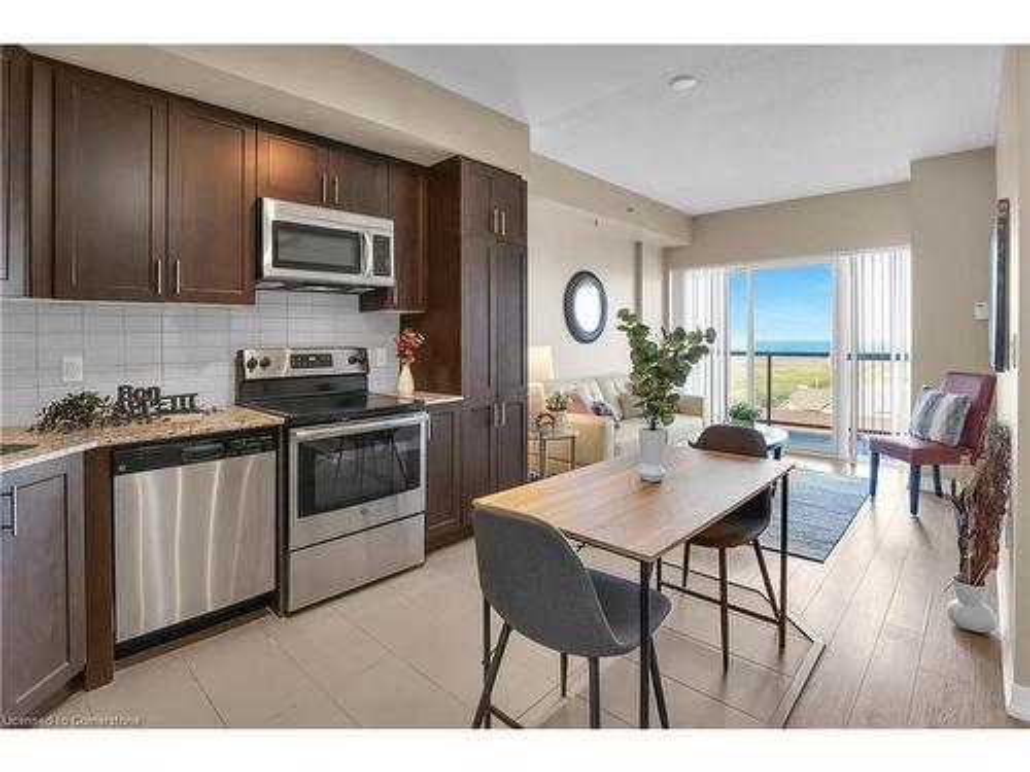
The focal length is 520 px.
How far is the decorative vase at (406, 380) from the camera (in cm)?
328.1
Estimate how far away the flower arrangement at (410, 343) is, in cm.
330.1
